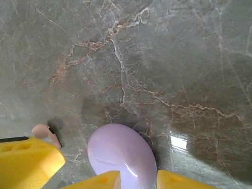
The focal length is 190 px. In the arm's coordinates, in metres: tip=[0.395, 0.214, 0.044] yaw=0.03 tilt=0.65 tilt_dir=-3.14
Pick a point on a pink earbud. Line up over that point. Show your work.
Pink earbud: pixel (46, 131)
Going straight down, the gripper lands at: (148, 168)
Gap right in the image ~ -0.125 m
Gap up in the image ~ -0.026 m (as if seen from straight overhead; perspective puts the point's pixel above the landing spot)
Image right, in the arm's axes = (cos(yaw), sin(yaw)) = (cos(0.03), sin(0.03)) = (1.000, 0.030)
Image up, in the arm's axes = (-sin(yaw), cos(yaw)) = (-0.030, 1.000)
Move = gap right * image right + gap up * image up = -0.125 * (1.000, 0.030) + (-0.026) * (-0.030, 1.000) = (-0.124, -0.030) m
Target = tip + move = (0.395, 0.214) + (-0.124, -0.030) = (0.271, 0.184) m
Length of the move = sqrt((-0.124)**2 + (-0.030)**2) = 0.128 m
Lined up already (within 0.02 m)? 0.128 >= 0.02, so no
